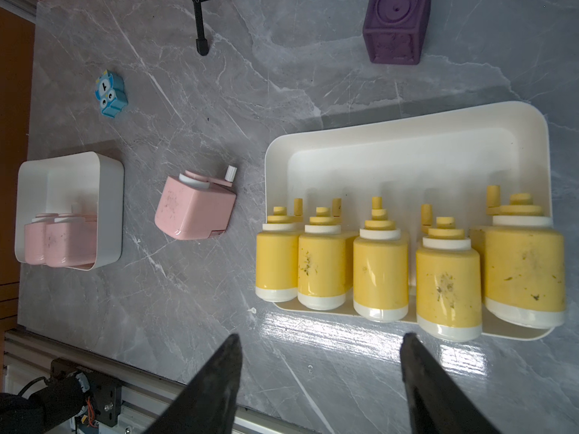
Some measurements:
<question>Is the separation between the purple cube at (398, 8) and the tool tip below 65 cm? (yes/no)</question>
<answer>yes</answer>
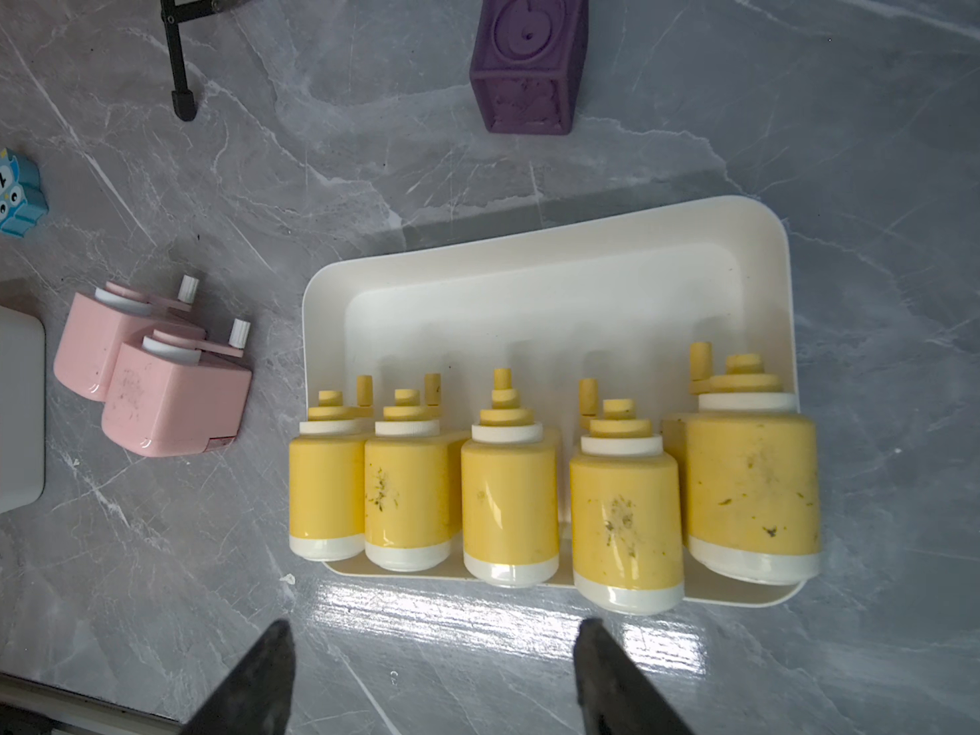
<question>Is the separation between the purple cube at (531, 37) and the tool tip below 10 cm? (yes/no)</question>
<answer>no</answer>
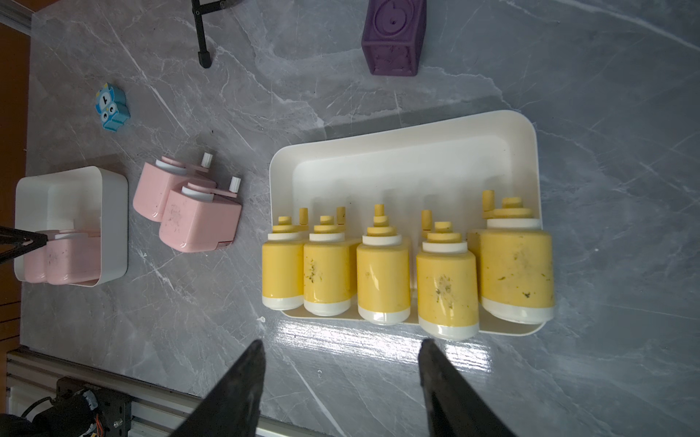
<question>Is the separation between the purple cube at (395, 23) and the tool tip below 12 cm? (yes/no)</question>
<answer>no</answer>
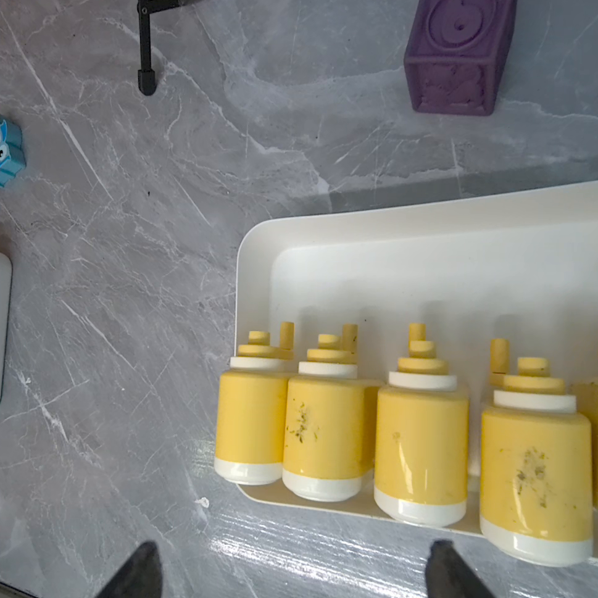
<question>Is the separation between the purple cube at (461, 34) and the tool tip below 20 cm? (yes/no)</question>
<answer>no</answer>
